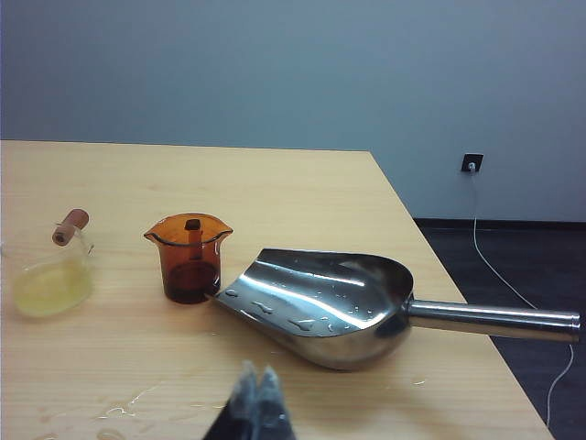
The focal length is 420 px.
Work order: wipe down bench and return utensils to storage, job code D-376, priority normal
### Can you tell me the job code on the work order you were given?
The job code is D-376.

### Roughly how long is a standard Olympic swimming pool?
50 metres

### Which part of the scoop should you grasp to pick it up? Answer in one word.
Handle

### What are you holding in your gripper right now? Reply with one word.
Nothing

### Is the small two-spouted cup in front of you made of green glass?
No, the cup is amber-brown, not green.

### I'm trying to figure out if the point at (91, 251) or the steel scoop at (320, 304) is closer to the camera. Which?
steel scoop at (320, 304)

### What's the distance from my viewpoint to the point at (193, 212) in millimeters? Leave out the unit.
519

